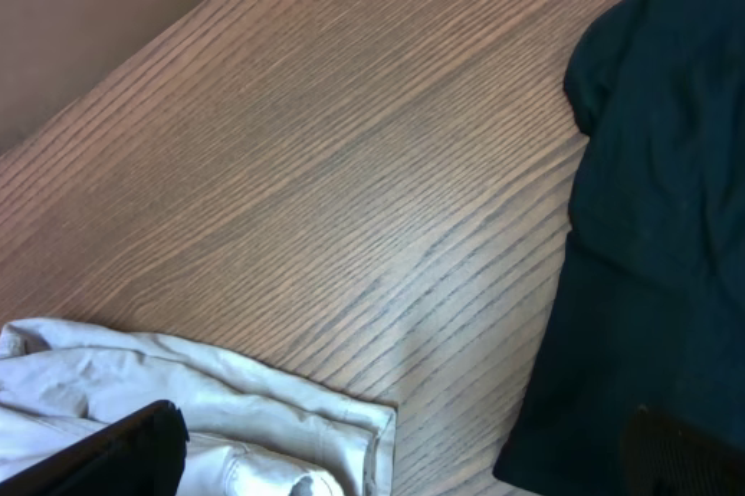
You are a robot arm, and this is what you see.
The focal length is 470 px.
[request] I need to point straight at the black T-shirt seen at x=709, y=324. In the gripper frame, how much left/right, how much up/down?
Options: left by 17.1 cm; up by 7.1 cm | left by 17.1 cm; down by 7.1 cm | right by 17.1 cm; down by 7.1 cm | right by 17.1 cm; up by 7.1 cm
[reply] right by 17.1 cm; down by 7.1 cm
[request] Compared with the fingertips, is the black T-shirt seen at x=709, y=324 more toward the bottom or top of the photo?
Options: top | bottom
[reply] top
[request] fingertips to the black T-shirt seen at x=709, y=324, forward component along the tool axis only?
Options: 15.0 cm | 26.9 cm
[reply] 15.0 cm
